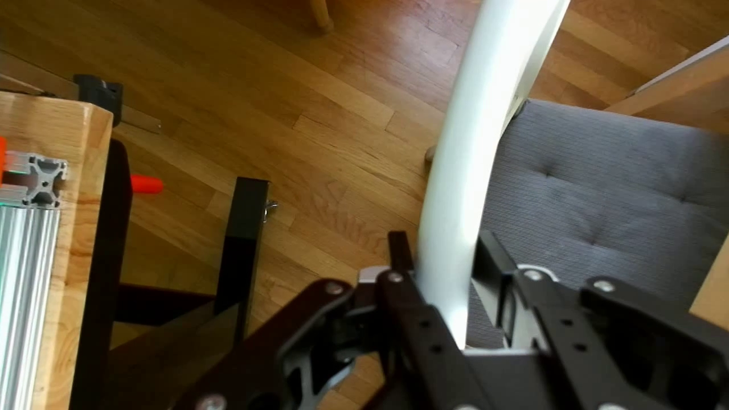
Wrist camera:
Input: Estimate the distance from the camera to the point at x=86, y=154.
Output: 12.5 inches
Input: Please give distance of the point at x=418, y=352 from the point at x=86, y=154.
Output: 13.0 inches
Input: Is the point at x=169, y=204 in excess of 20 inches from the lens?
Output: Yes
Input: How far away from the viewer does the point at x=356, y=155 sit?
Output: 42.5 inches
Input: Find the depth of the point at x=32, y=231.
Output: 11.7 inches
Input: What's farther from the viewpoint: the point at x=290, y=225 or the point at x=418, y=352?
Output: The point at x=290, y=225
